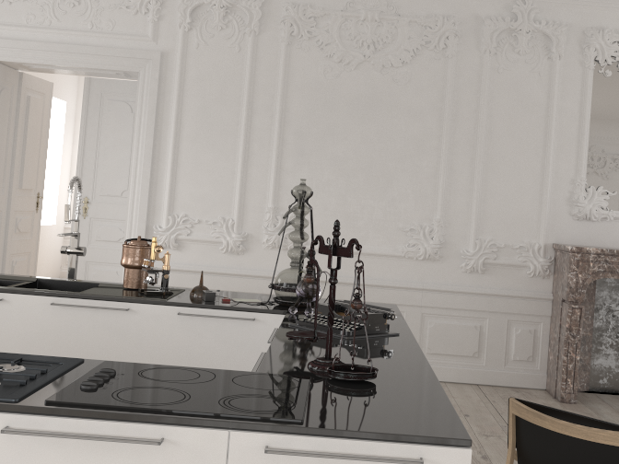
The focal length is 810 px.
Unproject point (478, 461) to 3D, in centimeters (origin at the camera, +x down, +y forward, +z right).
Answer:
(133, 477, 98)

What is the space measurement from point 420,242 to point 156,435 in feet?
16.7

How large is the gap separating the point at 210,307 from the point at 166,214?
3048 mm

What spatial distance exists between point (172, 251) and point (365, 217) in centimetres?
165

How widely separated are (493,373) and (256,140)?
2806mm

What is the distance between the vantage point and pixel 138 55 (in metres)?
6.88

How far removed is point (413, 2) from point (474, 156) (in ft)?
4.65

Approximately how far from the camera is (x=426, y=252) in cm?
684

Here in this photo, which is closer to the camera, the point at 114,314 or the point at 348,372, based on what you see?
the point at 348,372

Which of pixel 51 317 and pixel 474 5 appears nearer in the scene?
pixel 51 317

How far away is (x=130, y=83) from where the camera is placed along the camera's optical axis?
24.6ft

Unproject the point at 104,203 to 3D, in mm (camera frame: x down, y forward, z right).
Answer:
(-271, 7552, -1870)

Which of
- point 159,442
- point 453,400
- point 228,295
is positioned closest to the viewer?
point 159,442

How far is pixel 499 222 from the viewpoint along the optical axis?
686cm

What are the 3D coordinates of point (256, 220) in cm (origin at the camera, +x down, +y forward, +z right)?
(-10, 694, -45)

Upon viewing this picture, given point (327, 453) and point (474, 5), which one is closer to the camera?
point (327, 453)

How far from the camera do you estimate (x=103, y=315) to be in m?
4.04

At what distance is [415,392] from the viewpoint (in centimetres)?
242

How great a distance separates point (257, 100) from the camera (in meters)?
6.90

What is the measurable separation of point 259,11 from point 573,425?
4996 millimetres

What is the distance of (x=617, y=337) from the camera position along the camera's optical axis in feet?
22.8

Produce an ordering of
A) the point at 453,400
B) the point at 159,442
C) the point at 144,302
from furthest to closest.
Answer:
the point at 453,400 → the point at 144,302 → the point at 159,442

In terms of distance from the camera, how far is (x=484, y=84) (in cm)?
680
